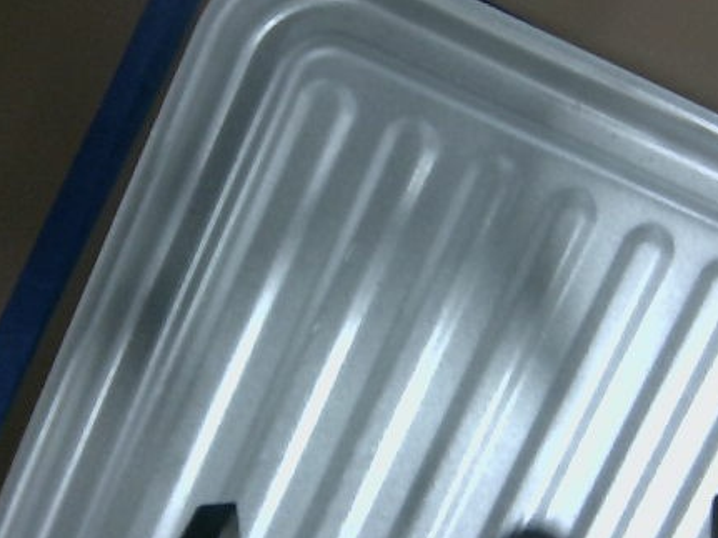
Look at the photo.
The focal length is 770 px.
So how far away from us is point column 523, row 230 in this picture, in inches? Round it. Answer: 7 inches
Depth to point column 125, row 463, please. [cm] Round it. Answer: 18 centimeters
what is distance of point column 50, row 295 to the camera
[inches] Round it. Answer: 7 inches
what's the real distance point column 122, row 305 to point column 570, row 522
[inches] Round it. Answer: 5 inches
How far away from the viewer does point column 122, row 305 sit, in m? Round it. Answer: 0.17 meters
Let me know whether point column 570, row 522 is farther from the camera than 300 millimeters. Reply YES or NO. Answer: NO
